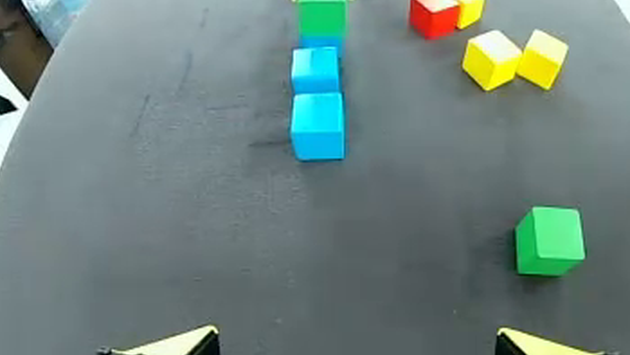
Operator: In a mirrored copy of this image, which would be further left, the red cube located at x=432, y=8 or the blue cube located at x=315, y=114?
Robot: the red cube
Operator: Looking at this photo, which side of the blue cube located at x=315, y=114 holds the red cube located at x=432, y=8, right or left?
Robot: right
